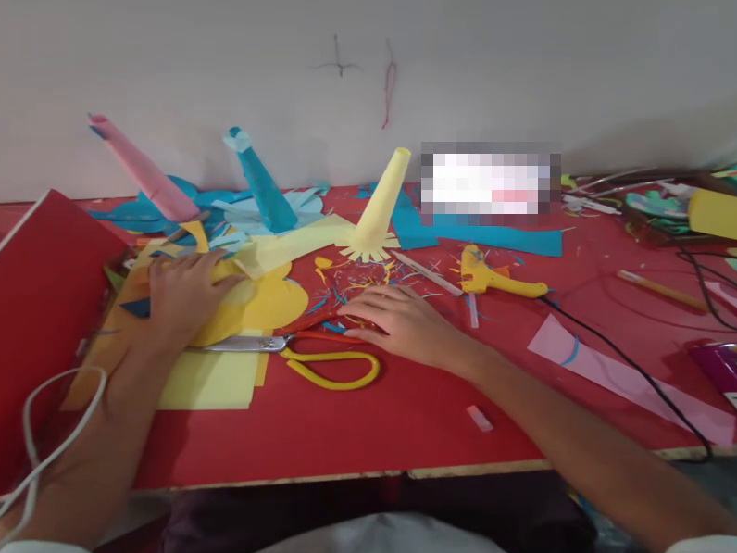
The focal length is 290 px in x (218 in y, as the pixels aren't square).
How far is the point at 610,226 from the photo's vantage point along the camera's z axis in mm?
552

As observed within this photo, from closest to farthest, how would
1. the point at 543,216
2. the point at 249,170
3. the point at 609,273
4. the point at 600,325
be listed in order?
the point at 249,170 < the point at 600,325 < the point at 609,273 < the point at 543,216

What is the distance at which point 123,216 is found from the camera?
1.541ft

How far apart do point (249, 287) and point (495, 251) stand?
386mm

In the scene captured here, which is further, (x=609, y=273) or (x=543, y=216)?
(x=543, y=216)

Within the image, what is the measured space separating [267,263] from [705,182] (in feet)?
2.904

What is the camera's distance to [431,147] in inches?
20.30

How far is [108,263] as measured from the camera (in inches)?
16.21

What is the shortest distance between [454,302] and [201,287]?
335 millimetres

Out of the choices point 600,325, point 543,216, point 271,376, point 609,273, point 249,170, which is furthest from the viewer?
point 543,216

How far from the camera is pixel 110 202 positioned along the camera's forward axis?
532mm

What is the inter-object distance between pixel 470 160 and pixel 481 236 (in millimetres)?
178

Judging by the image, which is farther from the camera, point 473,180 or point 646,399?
point 473,180

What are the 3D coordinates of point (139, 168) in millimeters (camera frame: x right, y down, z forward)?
(-302, -189, 363)

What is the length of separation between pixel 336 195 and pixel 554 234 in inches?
15.14

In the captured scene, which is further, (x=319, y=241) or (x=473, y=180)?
(x=473, y=180)

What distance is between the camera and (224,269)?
42.2cm

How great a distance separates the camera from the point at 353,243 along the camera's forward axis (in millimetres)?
461

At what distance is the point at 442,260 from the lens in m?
0.465

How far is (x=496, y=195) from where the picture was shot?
20.74 inches

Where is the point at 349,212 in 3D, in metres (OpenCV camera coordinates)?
(-0.035, -0.150, 0.521)

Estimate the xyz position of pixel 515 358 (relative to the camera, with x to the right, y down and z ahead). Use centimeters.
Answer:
(18.1, 13.4, 37.8)

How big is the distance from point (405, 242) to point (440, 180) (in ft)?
0.549
